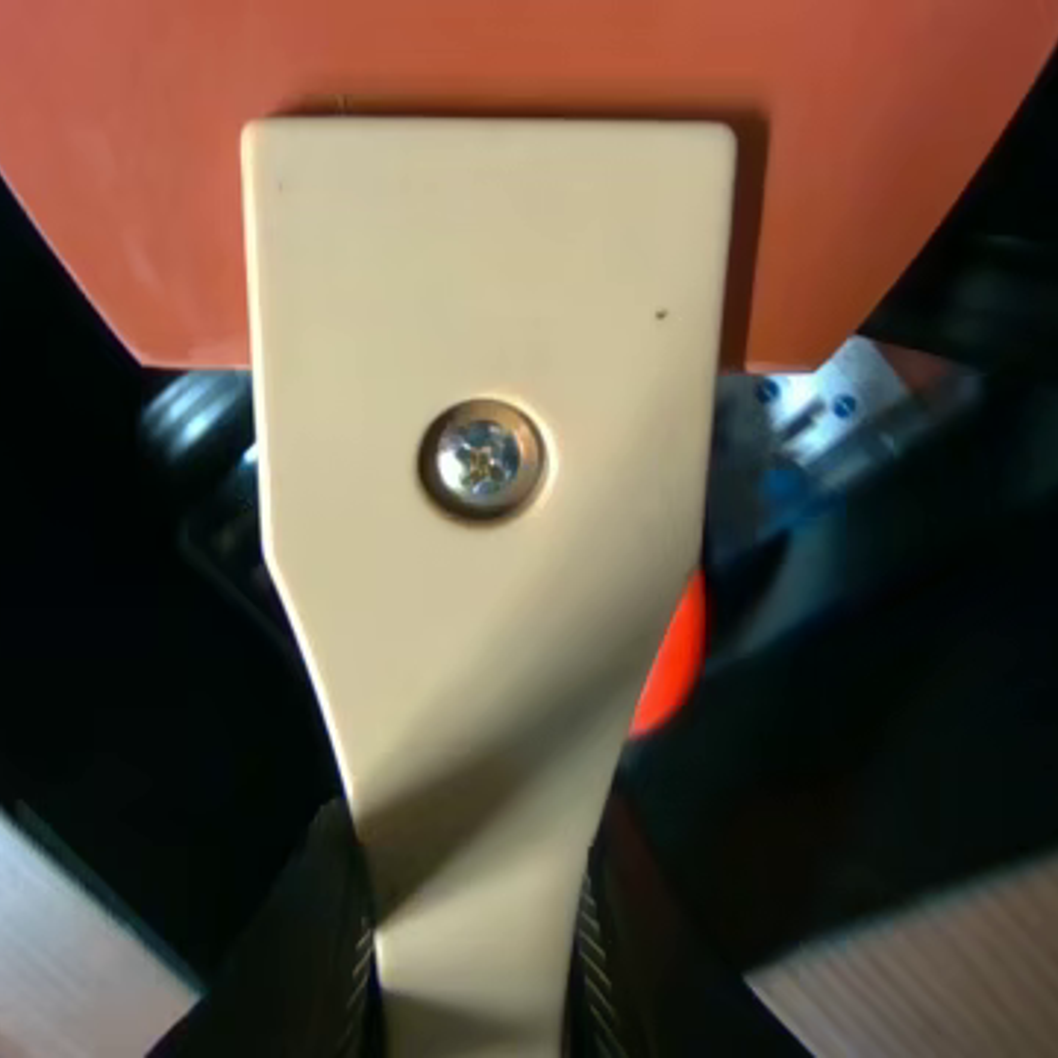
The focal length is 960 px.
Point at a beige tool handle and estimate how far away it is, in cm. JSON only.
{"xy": [486, 254], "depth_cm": 6.6}
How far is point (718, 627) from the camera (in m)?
0.189
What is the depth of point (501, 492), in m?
0.074
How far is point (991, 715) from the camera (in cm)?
14.3
